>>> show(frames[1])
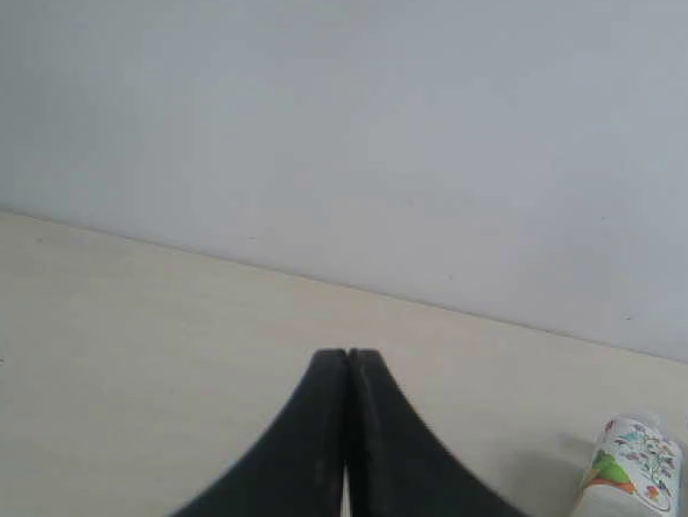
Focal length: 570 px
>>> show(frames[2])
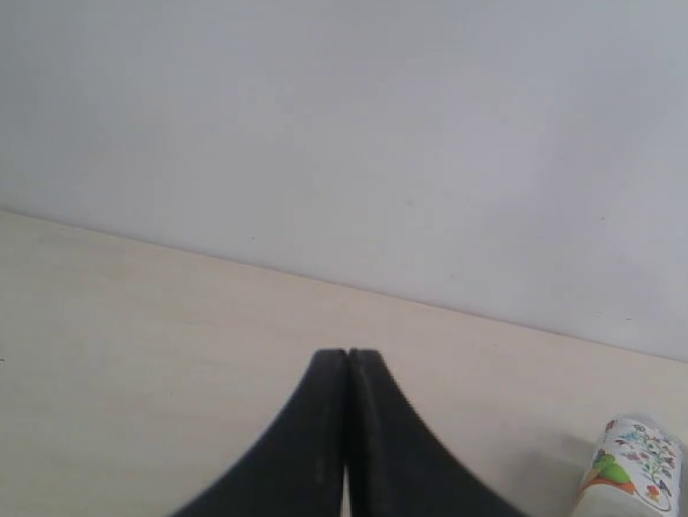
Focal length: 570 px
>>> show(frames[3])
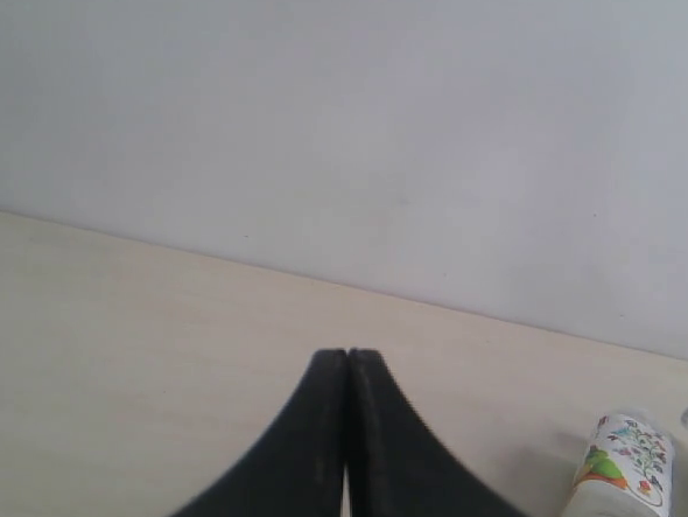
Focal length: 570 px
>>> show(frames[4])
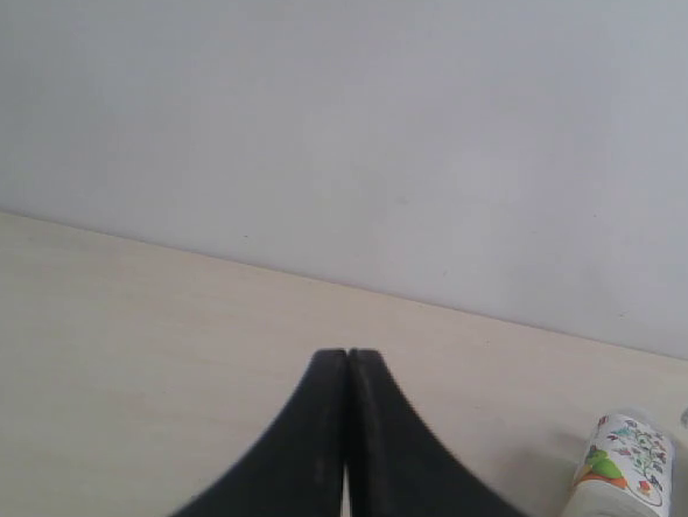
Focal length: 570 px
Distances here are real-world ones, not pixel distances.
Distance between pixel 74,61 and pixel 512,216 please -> 50.1 cm.
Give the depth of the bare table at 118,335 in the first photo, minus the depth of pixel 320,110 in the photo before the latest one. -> -10.9 cm.
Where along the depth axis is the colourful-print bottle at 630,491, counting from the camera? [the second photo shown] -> 39.2 cm.
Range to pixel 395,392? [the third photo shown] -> 9.8 cm.
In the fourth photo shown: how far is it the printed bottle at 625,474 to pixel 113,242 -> 54.5 cm.
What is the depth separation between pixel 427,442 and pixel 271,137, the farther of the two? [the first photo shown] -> 53.7 cm.
